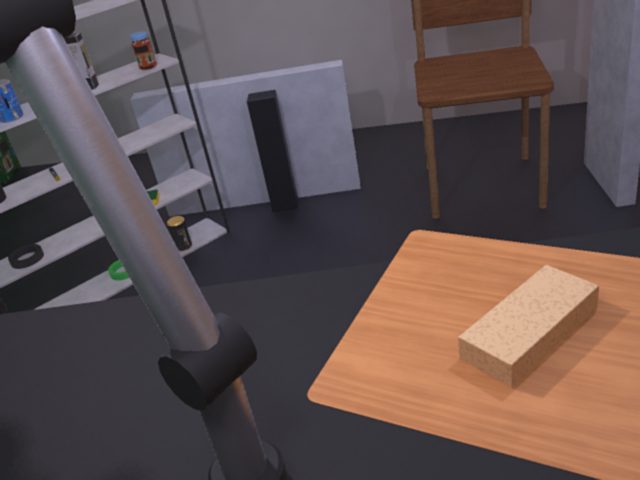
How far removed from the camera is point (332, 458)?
653 mm

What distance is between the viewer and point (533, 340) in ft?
2.281

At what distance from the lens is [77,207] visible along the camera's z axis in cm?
301.1

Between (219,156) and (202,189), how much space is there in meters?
0.168

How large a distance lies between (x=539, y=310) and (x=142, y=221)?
0.450 meters

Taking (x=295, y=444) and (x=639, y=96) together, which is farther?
(x=639, y=96)

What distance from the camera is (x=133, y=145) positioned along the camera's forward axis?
229.1 centimetres

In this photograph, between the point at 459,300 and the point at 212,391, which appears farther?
the point at 459,300

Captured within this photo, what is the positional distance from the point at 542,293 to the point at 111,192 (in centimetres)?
49.3

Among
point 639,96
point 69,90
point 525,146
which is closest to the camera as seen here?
point 69,90

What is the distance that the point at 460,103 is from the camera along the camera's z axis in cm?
220.5

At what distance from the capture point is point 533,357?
2.295 ft

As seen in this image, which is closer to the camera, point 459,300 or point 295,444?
point 295,444

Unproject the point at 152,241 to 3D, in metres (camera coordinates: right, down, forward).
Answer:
(-0.122, 0.001, 0.492)

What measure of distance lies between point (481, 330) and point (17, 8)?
1.730 feet

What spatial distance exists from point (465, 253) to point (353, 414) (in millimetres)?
302

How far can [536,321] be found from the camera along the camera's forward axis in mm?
718

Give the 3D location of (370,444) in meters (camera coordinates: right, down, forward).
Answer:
(0.049, 0.200, 0.660)

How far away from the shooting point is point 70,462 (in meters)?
0.703

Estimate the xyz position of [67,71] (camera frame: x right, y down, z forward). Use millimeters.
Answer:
(-169, -113, 452)

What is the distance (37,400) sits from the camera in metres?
0.791

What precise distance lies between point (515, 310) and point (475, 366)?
0.077 meters

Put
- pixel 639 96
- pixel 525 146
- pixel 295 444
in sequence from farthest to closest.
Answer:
1. pixel 525 146
2. pixel 639 96
3. pixel 295 444
